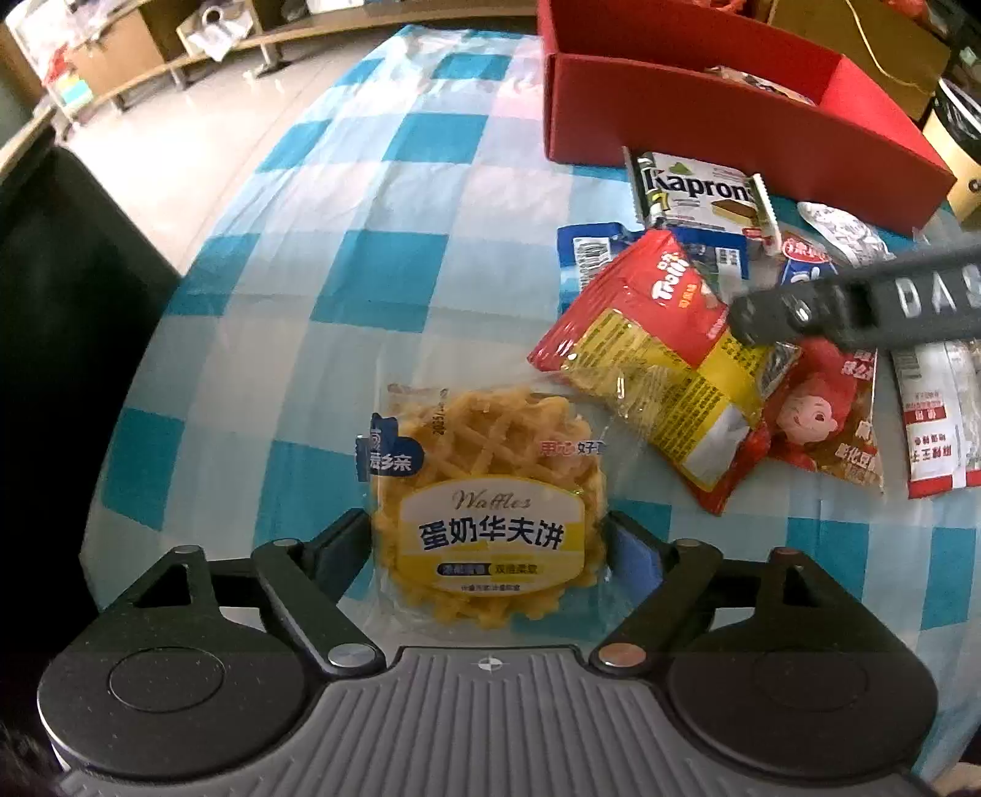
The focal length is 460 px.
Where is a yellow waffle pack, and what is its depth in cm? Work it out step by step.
Pixel: (488, 485)
Opposite edges: (484, 628), (485, 389)
Size in pixels = √((485 - 484)² + (628 - 389)²) = 239 px
Actual size ≈ 6.7 cm
Distance from the camera = focal length · actual size / size in pixels = 460 · 6.7 / 239 = 12.9 cm
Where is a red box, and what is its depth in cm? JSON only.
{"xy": [625, 78], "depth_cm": 16.9}
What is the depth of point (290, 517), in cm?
17.0
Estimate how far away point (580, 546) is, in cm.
12.4
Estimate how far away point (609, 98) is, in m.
0.182
